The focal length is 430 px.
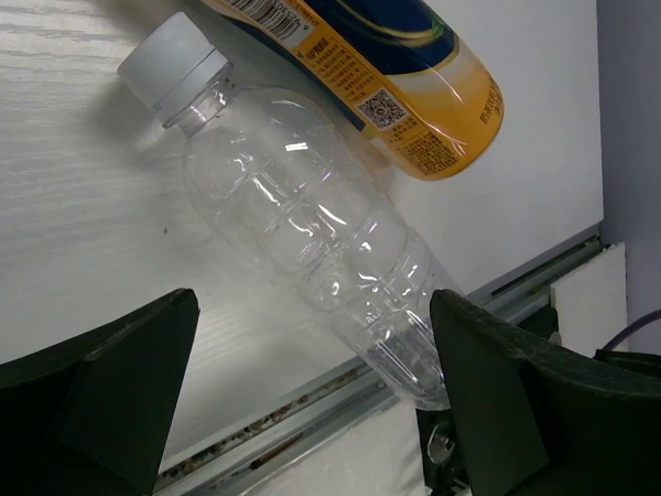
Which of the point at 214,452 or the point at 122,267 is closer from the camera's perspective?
the point at 122,267

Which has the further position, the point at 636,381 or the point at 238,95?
the point at 238,95

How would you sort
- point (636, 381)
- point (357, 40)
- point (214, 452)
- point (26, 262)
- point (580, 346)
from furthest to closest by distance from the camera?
1. point (580, 346)
2. point (214, 452)
3. point (357, 40)
4. point (26, 262)
5. point (636, 381)

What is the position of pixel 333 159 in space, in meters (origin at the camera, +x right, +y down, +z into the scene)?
(0.001, -0.032, 0.157)

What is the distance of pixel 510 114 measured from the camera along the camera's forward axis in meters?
0.35

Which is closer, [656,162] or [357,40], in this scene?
[357,40]

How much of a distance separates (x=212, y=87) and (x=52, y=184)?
0.07 meters

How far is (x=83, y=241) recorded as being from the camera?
15.6cm

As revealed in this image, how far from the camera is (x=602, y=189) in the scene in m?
0.48

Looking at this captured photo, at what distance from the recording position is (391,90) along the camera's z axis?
0.18 meters

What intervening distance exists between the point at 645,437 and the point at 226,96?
0.460ft

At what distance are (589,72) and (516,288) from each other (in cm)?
25.6

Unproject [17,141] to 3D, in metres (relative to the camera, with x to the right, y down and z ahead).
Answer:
(-0.105, -0.035, 0.142)

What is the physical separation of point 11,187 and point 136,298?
2.22 inches

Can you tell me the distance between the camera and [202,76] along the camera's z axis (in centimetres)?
13.7

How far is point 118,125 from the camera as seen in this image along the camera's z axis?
0.16 m

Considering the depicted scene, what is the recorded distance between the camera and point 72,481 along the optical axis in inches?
3.11

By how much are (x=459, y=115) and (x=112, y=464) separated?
0.18 meters

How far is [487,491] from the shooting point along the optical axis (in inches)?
3.89

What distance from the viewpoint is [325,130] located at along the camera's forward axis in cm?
15.8

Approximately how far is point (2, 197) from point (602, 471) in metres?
0.17

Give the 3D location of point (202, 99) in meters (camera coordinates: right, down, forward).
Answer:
(-0.042, -0.049, 0.141)

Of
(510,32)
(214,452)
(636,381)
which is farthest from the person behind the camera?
(510,32)
